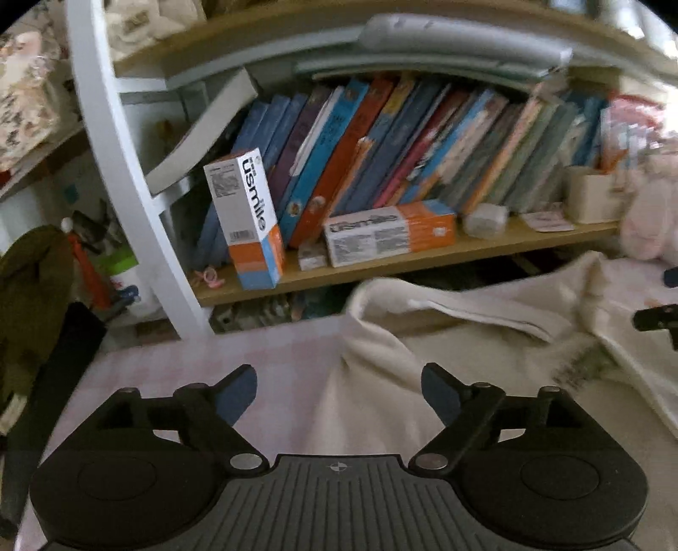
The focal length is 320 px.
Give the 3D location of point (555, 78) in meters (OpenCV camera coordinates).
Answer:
(0.349, -0.345, 0.329)

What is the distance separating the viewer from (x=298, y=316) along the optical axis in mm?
404

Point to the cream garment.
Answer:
(445, 365)

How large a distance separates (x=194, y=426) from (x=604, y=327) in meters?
0.303

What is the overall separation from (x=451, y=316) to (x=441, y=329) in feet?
0.051

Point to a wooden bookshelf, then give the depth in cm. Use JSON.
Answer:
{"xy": [424, 259], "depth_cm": 34.2}

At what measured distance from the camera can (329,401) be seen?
0.245 meters

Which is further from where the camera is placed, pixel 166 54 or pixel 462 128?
pixel 462 128

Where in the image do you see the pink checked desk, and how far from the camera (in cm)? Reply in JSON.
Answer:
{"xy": [204, 369], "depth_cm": 30.9}

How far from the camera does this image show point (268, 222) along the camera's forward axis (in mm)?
325

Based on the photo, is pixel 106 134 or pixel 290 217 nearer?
pixel 106 134

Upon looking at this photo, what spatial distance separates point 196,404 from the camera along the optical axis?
82 millimetres

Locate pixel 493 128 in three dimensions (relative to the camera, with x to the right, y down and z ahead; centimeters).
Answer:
(20.1, -21.3, 33.6)

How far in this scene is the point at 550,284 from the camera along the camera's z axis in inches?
9.87

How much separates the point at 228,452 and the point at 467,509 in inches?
2.03

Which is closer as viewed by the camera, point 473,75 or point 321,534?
point 321,534

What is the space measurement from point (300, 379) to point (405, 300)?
11.7 cm

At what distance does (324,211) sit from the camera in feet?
1.219

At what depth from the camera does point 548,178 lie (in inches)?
14.00

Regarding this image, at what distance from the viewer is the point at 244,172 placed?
0.898ft
